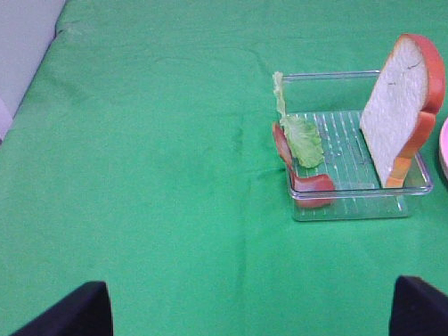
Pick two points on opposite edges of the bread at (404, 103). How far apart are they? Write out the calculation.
Real size ~ 13.7 cm
Edge pixels: (375, 169), (432, 42)
Size in pixels = sqrt((432 - 375)**2 + (169 - 42)**2) = 139 px
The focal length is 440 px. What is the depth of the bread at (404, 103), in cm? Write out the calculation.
Distance = focal length * real size / size in pixels = 440 * 13.7 / 139 = 43.4 cm
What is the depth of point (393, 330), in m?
0.119
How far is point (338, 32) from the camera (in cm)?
67.8
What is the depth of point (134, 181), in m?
0.482
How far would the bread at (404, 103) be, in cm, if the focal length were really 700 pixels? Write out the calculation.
Distance = focal length * real size / size in pixels = 700 * 13.7 / 139 = 69.0 cm
